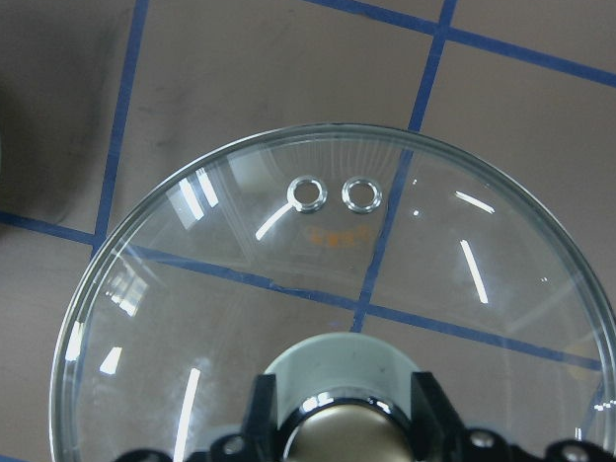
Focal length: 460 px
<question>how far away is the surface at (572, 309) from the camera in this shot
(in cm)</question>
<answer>19.9 cm</answer>
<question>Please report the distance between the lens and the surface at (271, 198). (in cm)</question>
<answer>23.9 cm</answer>
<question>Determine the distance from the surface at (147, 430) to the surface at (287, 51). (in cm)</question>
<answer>28.5 cm</answer>
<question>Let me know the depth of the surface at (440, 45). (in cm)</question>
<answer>36.0 cm</answer>
